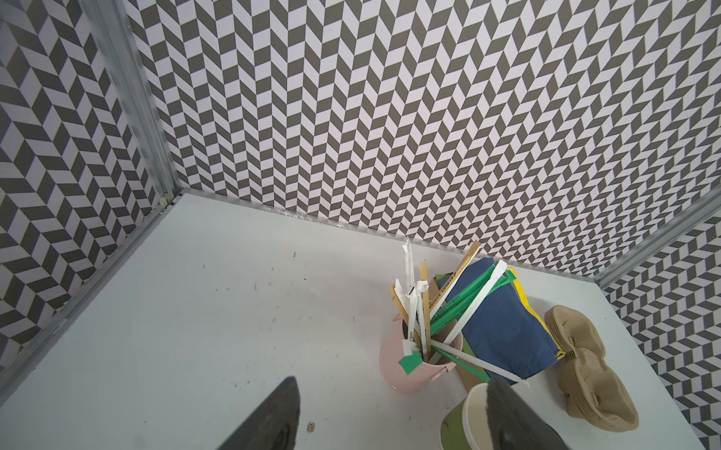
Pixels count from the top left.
Right now, the pink pot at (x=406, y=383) is three hundred sixteen millimetres from the gripper tips.
